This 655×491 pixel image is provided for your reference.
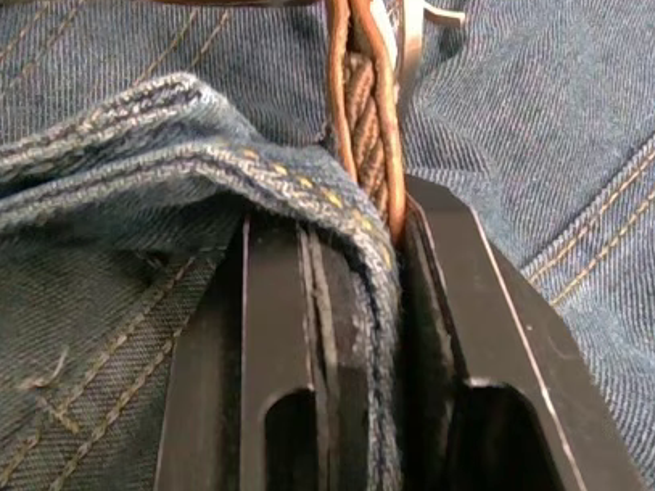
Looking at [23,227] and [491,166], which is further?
[491,166]

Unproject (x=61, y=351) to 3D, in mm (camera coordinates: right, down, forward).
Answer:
(-41, 16, 97)

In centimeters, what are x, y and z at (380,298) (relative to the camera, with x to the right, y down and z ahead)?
(0.5, 0.6, 6.8)

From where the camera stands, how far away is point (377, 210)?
74 mm

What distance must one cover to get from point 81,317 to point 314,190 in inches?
2.00

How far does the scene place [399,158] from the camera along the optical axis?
0.254 ft

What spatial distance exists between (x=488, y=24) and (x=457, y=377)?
0.329ft

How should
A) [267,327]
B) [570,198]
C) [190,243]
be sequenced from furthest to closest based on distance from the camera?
[570,198] → [190,243] → [267,327]

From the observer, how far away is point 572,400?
6.1cm

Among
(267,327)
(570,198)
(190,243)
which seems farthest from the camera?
(570,198)

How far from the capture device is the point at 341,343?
0.211ft

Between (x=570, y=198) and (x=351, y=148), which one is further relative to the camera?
(x=570, y=198)

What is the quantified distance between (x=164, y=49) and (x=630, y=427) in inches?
4.23

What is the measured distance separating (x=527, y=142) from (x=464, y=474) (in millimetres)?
82

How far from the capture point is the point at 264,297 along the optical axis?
6.4cm

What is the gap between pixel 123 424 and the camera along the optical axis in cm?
9.5

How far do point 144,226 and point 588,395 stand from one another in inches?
2.15

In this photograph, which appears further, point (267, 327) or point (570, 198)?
point (570, 198)

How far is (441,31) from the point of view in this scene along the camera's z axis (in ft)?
0.442

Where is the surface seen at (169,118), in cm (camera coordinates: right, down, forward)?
(-1.8, -1.5, 7.2)

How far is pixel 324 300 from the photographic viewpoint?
0.065m

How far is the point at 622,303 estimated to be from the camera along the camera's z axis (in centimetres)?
11.9

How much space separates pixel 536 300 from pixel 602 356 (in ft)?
0.166
